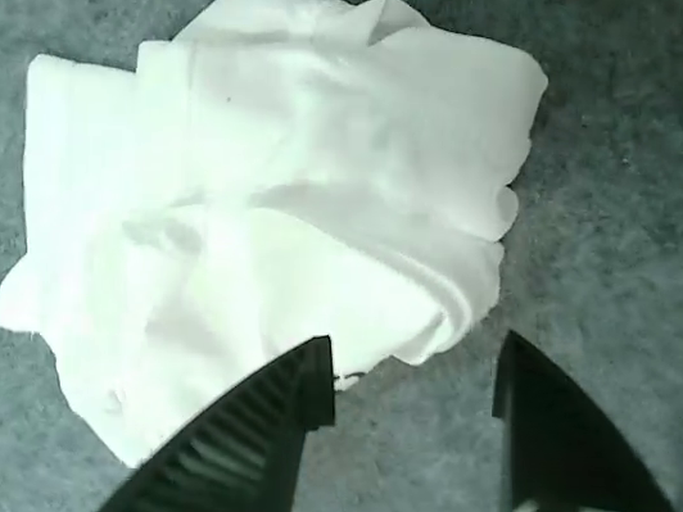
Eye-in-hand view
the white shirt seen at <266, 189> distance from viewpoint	17 centimeters.
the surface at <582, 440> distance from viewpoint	9 centimeters.
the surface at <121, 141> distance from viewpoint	19 centimeters.
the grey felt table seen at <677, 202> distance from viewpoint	18 centimeters.
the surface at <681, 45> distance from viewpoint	17 centimeters.
